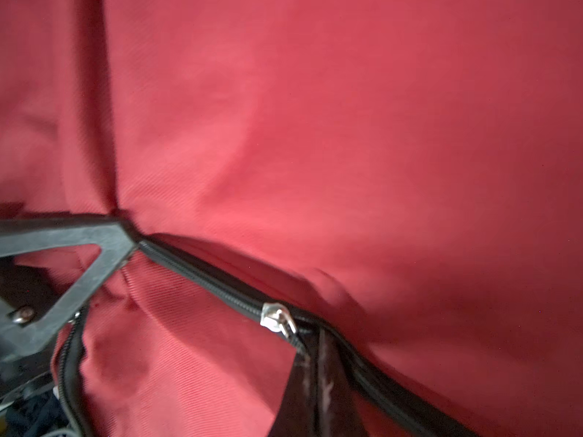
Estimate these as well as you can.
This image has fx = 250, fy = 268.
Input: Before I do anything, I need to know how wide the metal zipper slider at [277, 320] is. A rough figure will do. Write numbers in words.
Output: fifteen millimetres
